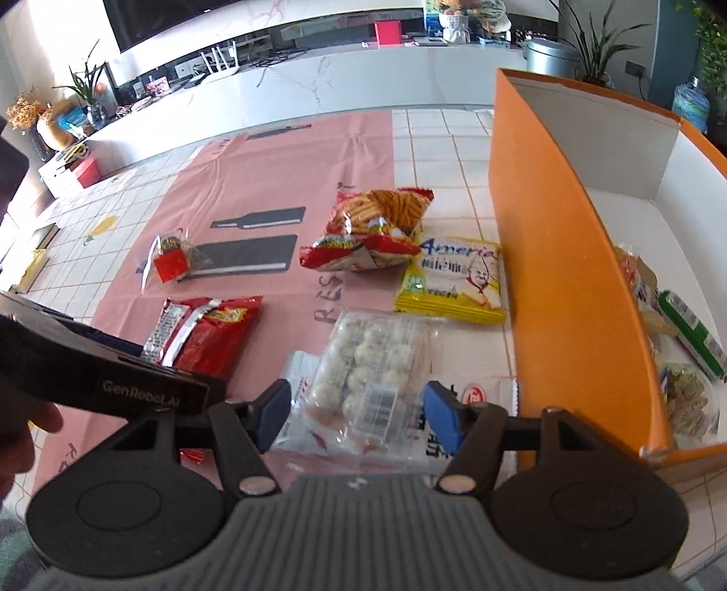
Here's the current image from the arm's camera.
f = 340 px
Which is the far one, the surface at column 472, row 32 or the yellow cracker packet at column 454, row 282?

The surface at column 472, row 32.

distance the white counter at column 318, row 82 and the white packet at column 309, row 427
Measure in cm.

165.3 cm.

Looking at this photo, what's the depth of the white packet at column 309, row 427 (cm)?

16.9 cm.

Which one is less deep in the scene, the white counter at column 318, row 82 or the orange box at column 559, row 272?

The orange box.

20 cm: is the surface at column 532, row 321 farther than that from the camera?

No.

